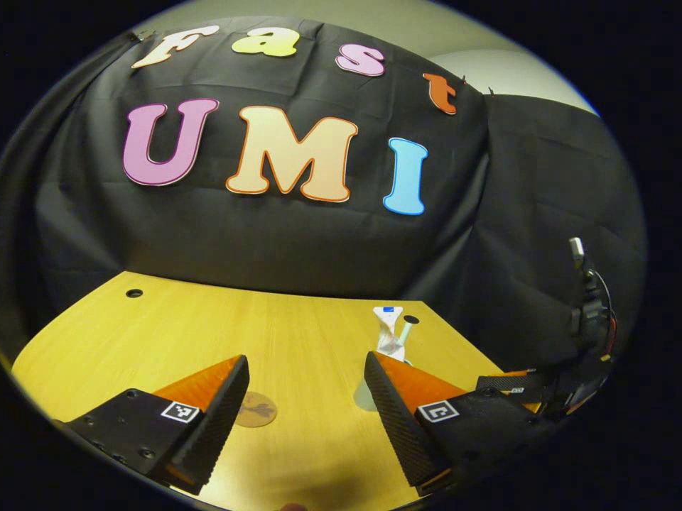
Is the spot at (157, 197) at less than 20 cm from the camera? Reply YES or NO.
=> NO
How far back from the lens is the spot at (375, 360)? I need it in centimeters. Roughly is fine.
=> 13 cm
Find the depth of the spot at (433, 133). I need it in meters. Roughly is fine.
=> 0.69 m
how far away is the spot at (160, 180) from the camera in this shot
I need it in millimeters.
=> 457 mm
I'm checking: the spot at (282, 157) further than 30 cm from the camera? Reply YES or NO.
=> YES
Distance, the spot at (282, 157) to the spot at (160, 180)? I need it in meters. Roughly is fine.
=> 0.36 m
